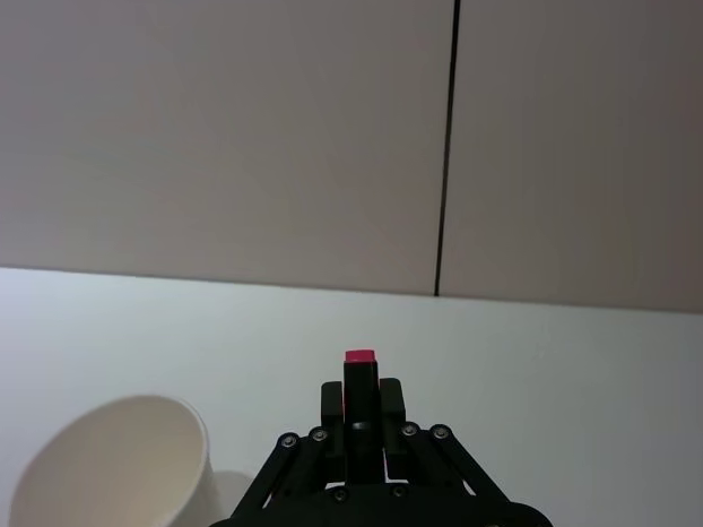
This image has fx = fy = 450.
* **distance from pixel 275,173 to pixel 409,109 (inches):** 6
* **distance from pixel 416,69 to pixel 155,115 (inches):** 10
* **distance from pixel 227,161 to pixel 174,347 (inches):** 8
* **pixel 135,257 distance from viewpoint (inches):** 23
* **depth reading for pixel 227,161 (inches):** 19
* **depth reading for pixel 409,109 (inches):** 16
